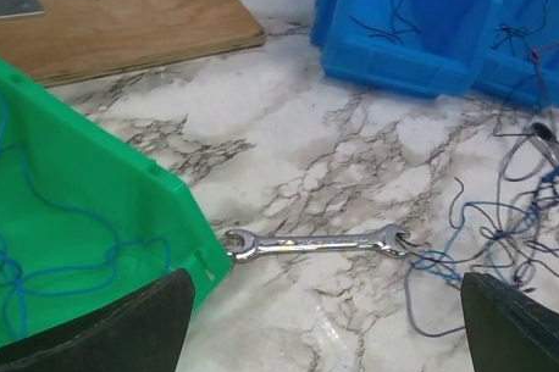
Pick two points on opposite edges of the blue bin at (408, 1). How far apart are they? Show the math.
Real size: about 16.8 cm
Opposite edges: (316, 12), (498, 12)
Apparent size = 498 - 316 = 182 px
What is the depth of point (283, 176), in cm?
38.3
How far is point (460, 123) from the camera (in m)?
0.505
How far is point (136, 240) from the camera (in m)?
0.301
